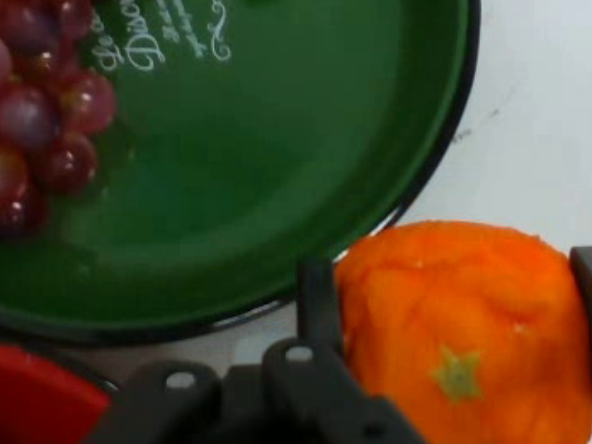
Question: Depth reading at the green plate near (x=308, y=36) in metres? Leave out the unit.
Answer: 0.351

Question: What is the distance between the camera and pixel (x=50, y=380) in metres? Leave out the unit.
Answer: 0.286

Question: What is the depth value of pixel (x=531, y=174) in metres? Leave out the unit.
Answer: 0.344

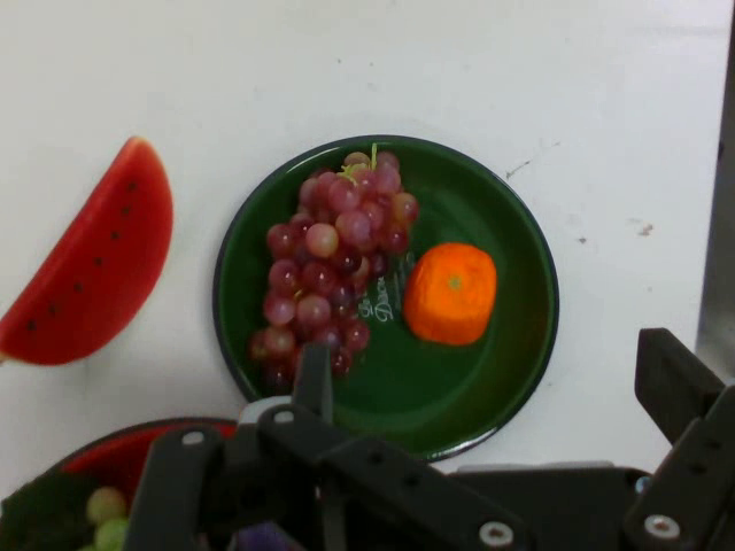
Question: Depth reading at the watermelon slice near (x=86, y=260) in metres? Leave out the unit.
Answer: 0.410

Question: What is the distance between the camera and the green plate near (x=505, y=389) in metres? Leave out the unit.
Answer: 0.440

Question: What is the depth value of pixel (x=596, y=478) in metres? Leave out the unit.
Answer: 0.113

